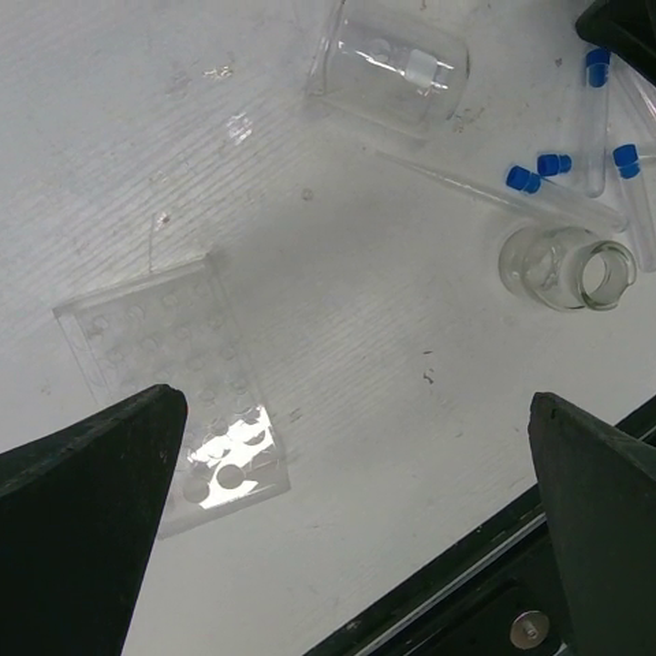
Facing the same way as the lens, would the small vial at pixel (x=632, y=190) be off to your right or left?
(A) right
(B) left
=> A
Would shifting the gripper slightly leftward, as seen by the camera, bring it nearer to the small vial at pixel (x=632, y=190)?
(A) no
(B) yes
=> A
